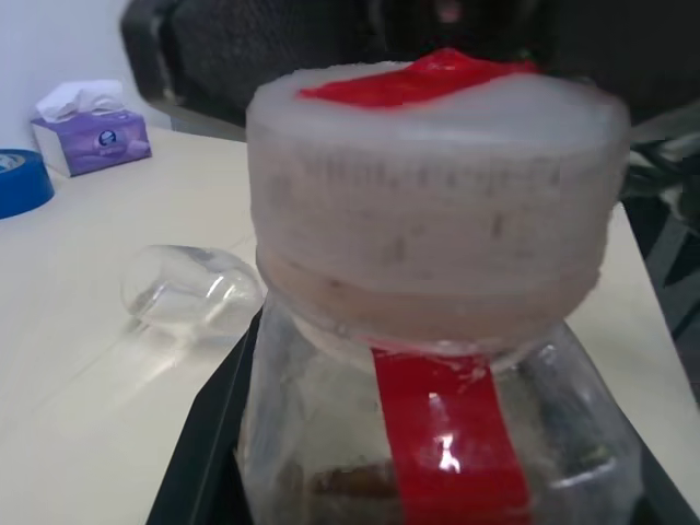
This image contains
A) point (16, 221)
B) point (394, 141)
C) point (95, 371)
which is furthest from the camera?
point (16, 221)

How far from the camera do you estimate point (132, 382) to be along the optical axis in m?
0.265

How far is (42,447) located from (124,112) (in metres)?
0.500

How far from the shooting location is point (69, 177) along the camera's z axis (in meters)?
0.552

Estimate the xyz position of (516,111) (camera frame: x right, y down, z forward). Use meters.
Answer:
(0.023, -0.021, 0.058)

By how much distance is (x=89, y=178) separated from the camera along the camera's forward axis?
549 millimetres

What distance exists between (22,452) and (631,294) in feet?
1.384

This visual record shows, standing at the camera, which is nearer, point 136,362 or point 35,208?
point 136,362

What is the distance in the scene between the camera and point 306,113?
0.059 metres

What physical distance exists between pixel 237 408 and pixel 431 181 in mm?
43

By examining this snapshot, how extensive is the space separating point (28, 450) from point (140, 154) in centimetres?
47.2

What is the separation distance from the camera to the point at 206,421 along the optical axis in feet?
0.204

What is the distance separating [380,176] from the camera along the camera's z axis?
0.187ft

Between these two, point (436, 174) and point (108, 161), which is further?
point (108, 161)

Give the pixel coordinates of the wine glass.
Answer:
[191,291]

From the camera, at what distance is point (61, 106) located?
1.813ft

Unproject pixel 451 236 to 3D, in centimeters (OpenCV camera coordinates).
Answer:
(1.4, -0.4, 6.0)

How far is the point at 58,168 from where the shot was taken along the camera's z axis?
563 mm
